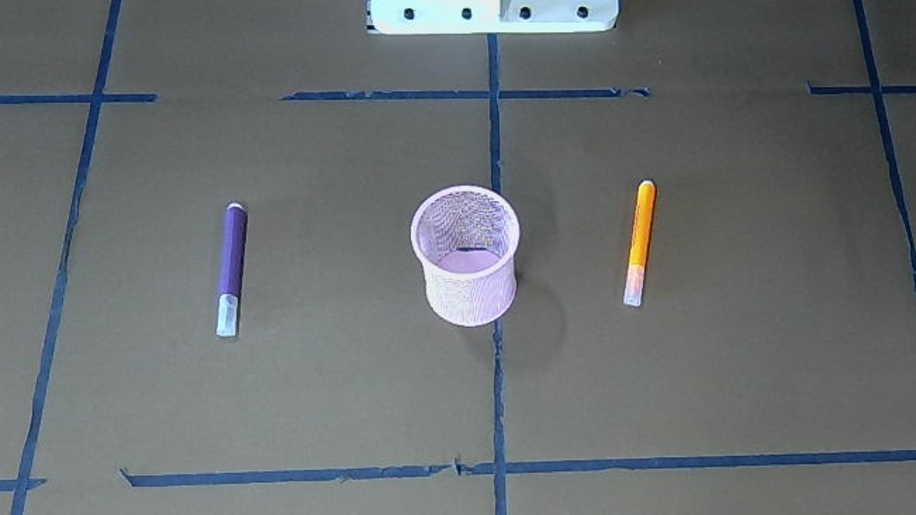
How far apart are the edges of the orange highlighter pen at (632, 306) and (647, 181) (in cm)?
13.0
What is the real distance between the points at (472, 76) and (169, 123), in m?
0.304
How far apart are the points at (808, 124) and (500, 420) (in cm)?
45.4
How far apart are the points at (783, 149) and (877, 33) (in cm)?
19.8
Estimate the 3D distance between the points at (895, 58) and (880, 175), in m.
0.159
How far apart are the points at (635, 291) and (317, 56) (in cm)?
42.2
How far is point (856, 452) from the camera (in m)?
0.852
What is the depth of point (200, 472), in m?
0.819
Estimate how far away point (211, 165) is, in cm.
95.0
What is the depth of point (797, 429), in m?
0.863
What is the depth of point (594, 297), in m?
0.904
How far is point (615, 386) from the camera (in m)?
0.875
